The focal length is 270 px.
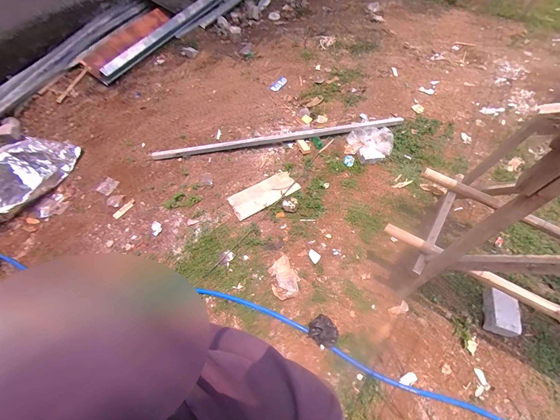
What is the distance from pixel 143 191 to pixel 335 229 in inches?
54.81

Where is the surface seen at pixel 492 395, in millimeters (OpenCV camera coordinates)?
(985, 859, 1230)

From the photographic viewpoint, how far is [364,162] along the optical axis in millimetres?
1992

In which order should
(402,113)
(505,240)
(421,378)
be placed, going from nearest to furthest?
(421,378), (505,240), (402,113)

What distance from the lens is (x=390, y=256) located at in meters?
1.617

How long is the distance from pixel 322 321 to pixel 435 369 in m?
0.583

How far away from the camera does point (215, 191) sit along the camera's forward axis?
6.296 ft

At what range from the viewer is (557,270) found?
0.857 metres

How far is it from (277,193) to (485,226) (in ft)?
4.102

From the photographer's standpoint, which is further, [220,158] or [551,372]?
[220,158]

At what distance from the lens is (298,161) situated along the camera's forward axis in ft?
6.770

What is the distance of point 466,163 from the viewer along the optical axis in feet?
6.560

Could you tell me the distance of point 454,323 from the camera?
1388 mm

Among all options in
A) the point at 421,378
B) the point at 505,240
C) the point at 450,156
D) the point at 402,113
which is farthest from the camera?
the point at 402,113

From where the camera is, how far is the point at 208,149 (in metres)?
2.112

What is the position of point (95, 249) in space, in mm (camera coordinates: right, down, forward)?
(-1195, 255, 1720)

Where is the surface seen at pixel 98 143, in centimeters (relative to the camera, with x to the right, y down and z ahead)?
(-143.5, -53.0, 210.5)

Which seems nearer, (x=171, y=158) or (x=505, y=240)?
(x=505, y=240)

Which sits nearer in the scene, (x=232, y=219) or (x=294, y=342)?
(x=294, y=342)

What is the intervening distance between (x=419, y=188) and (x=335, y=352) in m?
1.246

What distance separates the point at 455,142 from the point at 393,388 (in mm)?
1840

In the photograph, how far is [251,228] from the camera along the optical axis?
68.87 inches

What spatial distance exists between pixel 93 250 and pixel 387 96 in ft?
8.558
